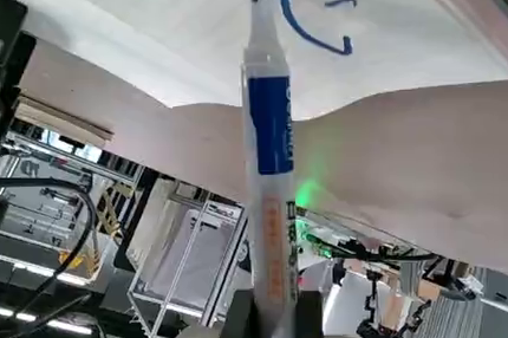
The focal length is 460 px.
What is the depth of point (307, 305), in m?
0.134
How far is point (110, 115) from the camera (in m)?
0.581
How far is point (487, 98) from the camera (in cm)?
17.6
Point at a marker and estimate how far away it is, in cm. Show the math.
Position in the image: (266, 104)
Endpoints: (249, 189), (294, 186)
Span in the image = √((294 − 249)² + (189 − 186)²) = 45 px
Real span ≈ 1.3 cm
Depth = focal length × real span ÷ span in the image = 460 × 1.3 ÷ 45 = 13.3 cm
